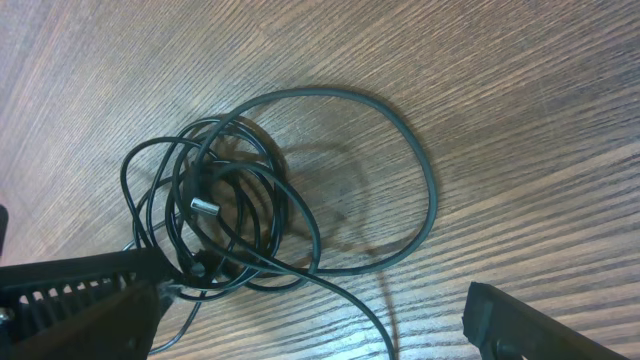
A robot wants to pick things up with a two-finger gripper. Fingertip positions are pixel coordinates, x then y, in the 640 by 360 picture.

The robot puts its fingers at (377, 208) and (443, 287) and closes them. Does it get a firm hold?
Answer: Yes

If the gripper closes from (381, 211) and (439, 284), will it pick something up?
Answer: Yes

